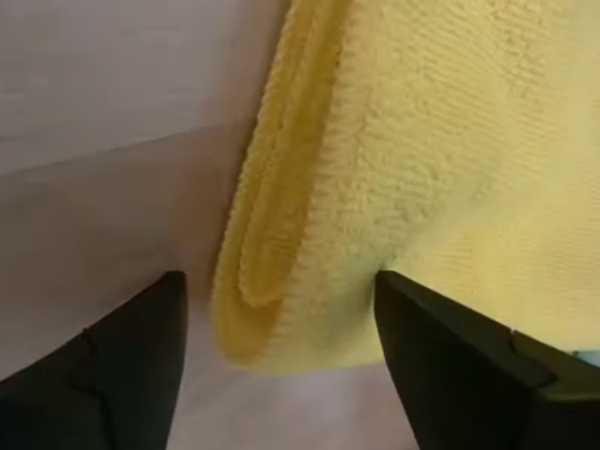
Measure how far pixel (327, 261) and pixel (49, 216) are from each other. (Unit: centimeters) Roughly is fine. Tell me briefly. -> Between pixel (327, 261) and pixel (49, 216), the distance is 5 centimeters.
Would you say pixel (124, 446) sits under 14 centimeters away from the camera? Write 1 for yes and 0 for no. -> 1
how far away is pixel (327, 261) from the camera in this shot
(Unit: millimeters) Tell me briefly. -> Relative to the camera, pixel (327, 261) sits at a depth of 101 millimeters.
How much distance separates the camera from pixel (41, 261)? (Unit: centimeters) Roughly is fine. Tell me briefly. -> Seen from the camera, pixel (41, 261) lies at a depth of 8 centimeters.
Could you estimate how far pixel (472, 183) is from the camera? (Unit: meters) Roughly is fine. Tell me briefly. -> Pixel (472, 183) lies at roughly 0.12 meters from the camera.
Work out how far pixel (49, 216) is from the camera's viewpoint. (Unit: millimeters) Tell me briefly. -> From where the picture was taken, pixel (49, 216) is about 75 millimeters away.
